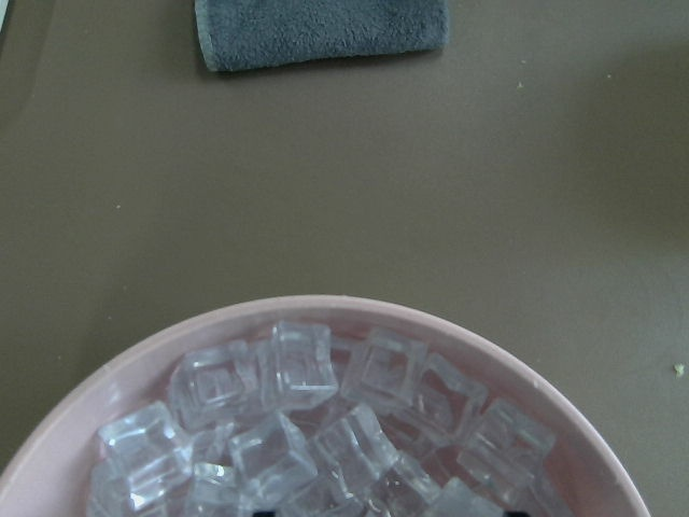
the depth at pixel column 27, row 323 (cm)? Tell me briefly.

About 24.0cm from the camera.

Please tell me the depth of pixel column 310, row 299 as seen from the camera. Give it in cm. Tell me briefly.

Its depth is about 15.0cm.

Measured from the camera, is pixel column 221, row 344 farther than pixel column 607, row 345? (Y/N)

N

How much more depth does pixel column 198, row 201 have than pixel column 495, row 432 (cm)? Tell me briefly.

Roughly 6.6cm.

